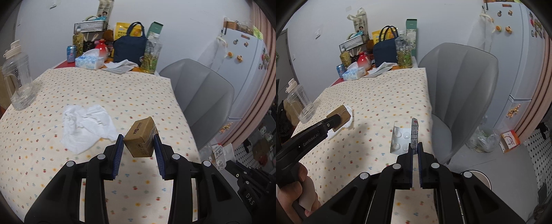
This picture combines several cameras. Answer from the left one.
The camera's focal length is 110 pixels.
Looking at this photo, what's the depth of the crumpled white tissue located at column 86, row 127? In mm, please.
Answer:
206 millimeters
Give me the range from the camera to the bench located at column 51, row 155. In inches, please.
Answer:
5.8 inches
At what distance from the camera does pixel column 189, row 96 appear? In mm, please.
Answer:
558 millimeters
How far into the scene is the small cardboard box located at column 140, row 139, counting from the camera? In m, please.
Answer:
0.102 meters
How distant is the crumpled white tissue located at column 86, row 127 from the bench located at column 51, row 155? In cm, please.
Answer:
10.2 centimeters
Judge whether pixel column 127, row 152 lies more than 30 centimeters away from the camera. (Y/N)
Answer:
N
